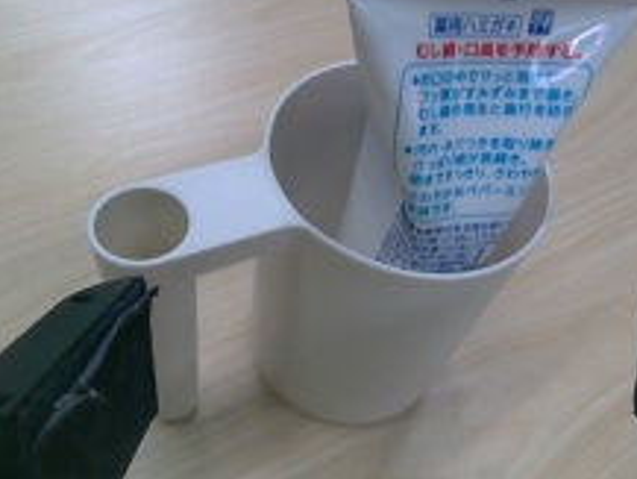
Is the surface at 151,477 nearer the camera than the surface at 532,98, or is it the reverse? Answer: surface at 532,98
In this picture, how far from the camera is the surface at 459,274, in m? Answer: 0.140
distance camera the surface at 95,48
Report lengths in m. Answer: 0.318
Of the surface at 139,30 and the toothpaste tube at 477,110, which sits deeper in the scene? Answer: surface at 139,30
